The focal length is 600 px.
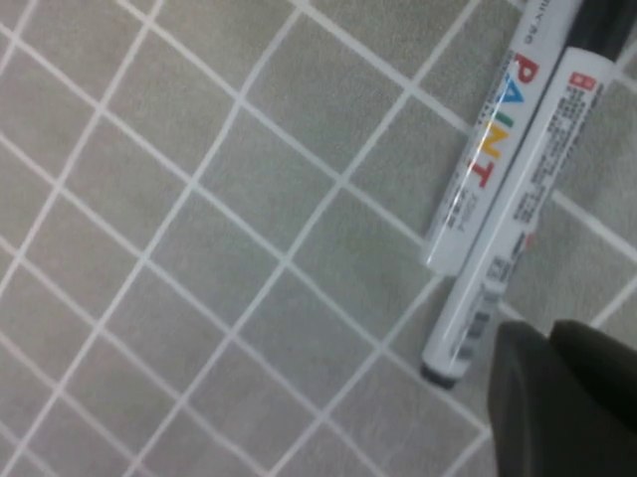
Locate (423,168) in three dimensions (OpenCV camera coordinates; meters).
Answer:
(0.041, -0.028, 0.217)

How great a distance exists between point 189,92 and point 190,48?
0.056 ft

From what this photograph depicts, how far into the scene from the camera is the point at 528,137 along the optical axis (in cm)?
19.1

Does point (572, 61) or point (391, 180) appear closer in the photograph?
point (572, 61)

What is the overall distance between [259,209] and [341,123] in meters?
0.047

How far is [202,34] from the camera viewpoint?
0.235m

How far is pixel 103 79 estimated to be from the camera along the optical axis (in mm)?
252

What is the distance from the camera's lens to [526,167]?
192 mm

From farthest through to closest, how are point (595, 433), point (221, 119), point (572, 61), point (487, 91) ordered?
point (221, 119) → point (487, 91) → point (572, 61) → point (595, 433)

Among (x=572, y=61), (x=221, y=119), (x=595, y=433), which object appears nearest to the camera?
(x=595, y=433)

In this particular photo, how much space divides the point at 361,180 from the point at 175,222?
82 millimetres

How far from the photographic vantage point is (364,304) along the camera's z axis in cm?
23.2

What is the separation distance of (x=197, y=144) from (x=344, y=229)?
0.070m

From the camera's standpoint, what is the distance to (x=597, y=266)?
0.671ft

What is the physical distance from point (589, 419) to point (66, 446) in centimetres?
27.0

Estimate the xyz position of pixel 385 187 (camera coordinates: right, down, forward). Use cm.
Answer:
(2.8, -2.2, 22.3)

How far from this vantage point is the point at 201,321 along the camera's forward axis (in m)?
0.255

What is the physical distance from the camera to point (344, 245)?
0.231m

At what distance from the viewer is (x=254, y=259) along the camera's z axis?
24.4cm

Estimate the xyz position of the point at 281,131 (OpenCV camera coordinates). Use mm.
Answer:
(-11, -44, 232)

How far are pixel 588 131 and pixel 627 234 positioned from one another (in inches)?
1.43

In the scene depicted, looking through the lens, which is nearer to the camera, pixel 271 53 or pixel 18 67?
pixel 271 53

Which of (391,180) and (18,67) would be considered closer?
(391,180)
